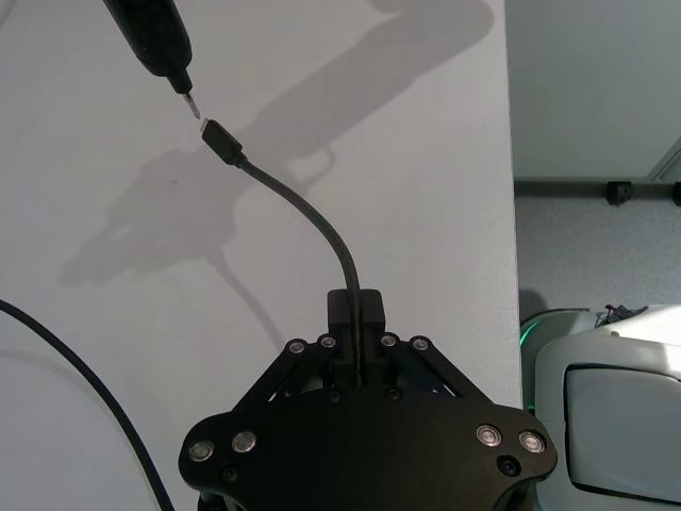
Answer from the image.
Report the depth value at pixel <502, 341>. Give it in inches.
Looks like 9.0 in.

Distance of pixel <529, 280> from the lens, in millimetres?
Approximately 1316 mm.

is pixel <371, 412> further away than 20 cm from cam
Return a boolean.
False

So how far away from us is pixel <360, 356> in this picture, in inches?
It's roughly 6.0 in from the lens.

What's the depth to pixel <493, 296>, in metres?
I'd estimate 0.240 m.

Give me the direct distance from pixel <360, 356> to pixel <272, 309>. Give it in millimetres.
I get 116 mm.

